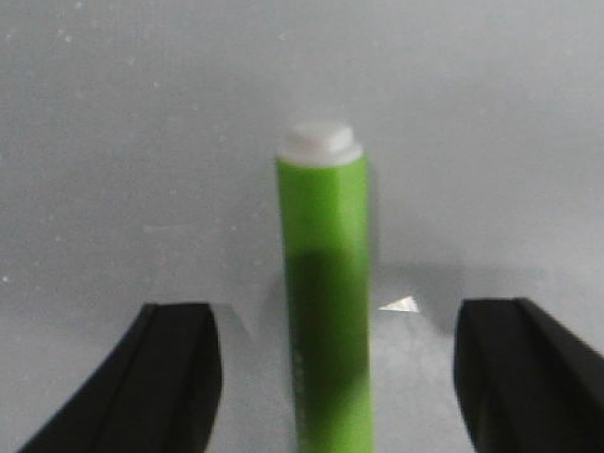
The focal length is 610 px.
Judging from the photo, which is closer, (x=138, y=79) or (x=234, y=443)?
(x=138, y=79)

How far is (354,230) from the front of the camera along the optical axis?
105mm

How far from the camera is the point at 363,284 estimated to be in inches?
4.33

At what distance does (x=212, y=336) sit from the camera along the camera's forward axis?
0.11m

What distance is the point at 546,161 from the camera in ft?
0.37

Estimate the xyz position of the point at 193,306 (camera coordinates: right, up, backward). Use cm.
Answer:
(-1.9, -1.4, -10.7)

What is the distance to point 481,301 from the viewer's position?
10.7cm

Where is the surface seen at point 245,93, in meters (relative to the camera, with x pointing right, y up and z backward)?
(-0.010, 0.024, -0.109)

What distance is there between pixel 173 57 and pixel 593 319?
0.10 metres

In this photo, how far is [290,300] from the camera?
0.11 metres

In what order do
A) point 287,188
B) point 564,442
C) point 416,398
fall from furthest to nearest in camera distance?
point 416,398 > point 287,188 > point 564,442

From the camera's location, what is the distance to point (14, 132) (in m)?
0.11

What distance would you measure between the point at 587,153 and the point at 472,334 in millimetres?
43

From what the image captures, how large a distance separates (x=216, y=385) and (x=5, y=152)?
5.6 centimetres

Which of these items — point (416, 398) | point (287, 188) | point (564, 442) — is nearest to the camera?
point (564, 442)

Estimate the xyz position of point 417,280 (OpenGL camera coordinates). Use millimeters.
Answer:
(23, -11, -122)

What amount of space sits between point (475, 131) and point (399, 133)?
14 millimetres

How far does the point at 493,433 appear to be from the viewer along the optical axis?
88 mm

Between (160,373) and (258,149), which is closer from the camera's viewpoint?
(160,373)

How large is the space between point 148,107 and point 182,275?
0.03 m

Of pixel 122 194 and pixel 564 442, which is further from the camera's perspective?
pixel 122 194

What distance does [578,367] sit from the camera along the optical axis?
84 millimetres

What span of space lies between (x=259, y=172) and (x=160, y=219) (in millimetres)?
21
